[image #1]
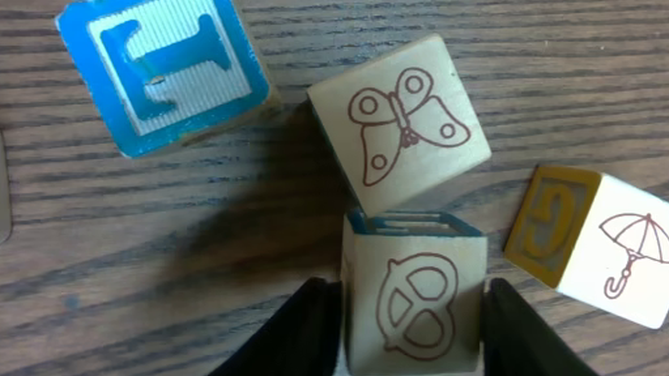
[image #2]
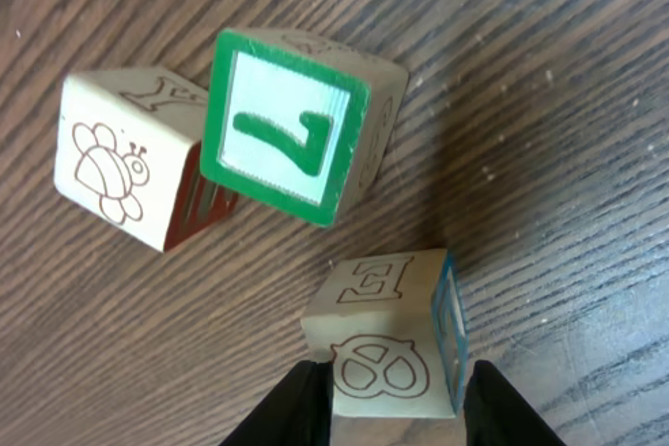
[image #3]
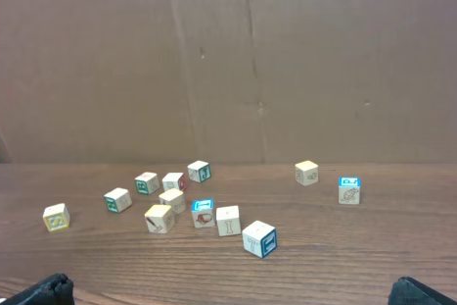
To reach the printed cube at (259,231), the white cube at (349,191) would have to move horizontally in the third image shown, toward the left.
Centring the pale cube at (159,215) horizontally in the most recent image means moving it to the right.
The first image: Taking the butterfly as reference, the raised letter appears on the left side in the photo.
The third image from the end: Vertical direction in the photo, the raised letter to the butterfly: down.
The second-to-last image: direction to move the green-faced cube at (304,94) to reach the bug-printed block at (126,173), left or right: left
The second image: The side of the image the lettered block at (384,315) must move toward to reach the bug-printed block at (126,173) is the left.
